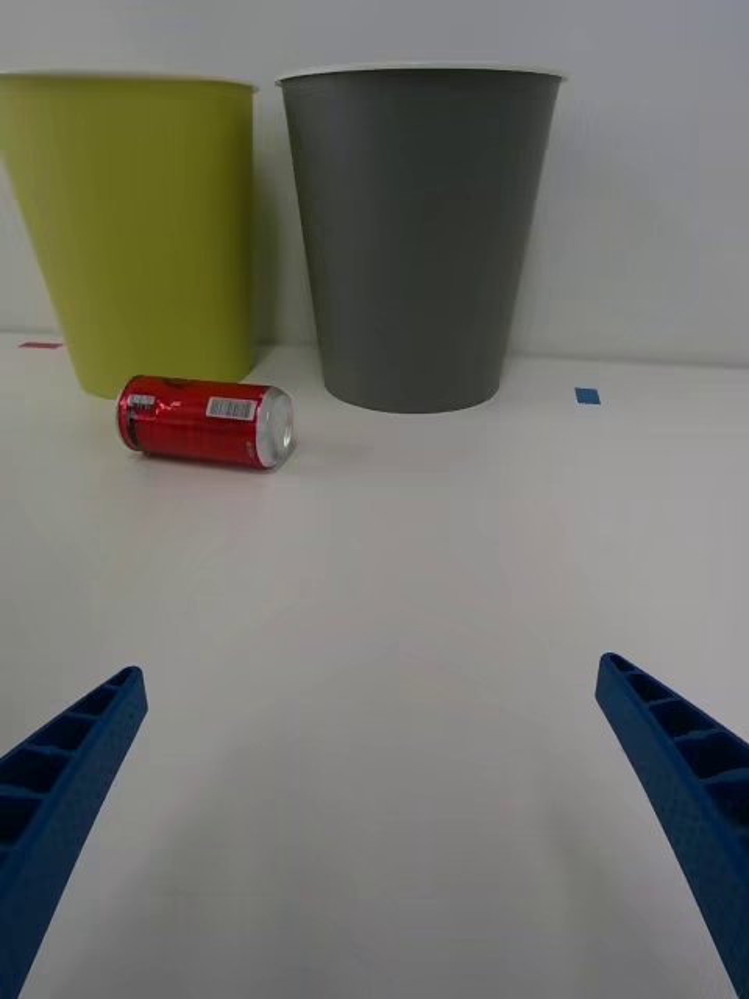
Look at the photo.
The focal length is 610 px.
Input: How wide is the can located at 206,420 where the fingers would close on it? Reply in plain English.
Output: 53 mm, roughly.
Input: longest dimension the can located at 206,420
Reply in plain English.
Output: It's about 113 mm long.
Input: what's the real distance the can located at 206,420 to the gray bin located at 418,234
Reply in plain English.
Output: The distance is about 190 mm.
